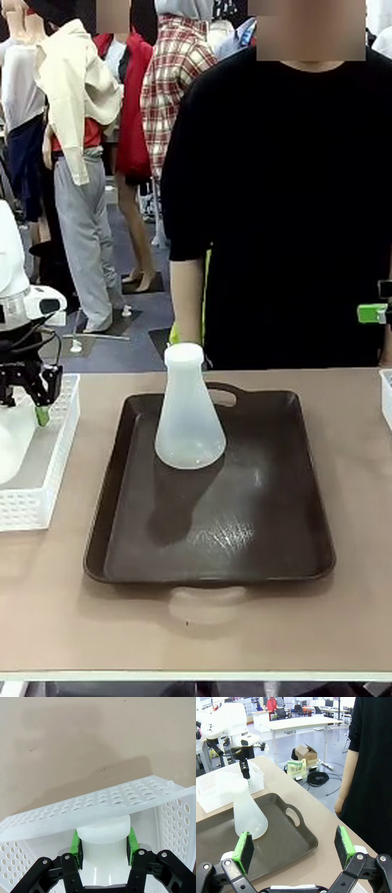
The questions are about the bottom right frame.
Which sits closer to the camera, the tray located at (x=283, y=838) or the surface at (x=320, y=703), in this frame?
The tray located at (x=283, y=838).

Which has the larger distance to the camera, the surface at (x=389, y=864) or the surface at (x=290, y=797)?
The surface at (x=290, y=797).

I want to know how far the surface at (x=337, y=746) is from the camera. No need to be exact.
365 centimeters.

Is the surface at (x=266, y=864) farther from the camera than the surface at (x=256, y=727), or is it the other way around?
The surface at (x=256, y=727).

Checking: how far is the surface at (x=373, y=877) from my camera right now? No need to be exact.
8 centimeters.

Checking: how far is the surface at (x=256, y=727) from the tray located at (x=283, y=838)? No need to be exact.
571 centimeters.

